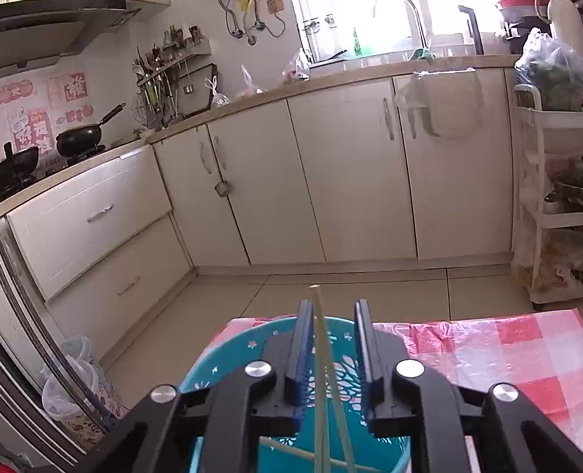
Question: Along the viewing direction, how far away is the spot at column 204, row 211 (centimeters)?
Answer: The spot at column 204, row 211 sits about 136.9 centimeters away.

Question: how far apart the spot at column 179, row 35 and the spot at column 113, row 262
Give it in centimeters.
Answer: Roughly 132.2 centimeters.

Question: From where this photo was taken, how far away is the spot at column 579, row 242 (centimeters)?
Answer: The depth is 64.7 centimeters.

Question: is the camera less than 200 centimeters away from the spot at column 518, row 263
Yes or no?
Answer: Yes.

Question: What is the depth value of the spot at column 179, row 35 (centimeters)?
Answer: It's 146.0 centimeters away.

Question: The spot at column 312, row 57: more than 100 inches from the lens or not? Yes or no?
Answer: No.

